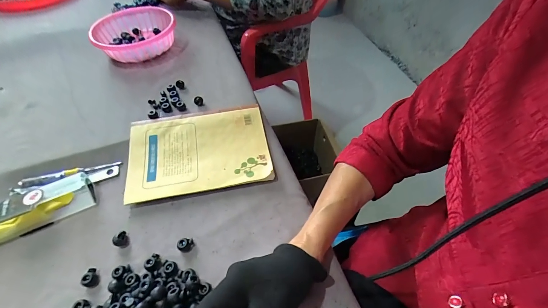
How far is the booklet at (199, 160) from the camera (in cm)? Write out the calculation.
Edge pixels: (127, 164), (267, 139)
Physical size ≈ 21.5 cm
Size in pixels = √((267 − 127)² + (164 − 139)²) = 142 px
Focal length ≈ 260 px
Depth = focal length × physical size / size in pixels = 260 × 21.5 / 142 = 39.4 cm
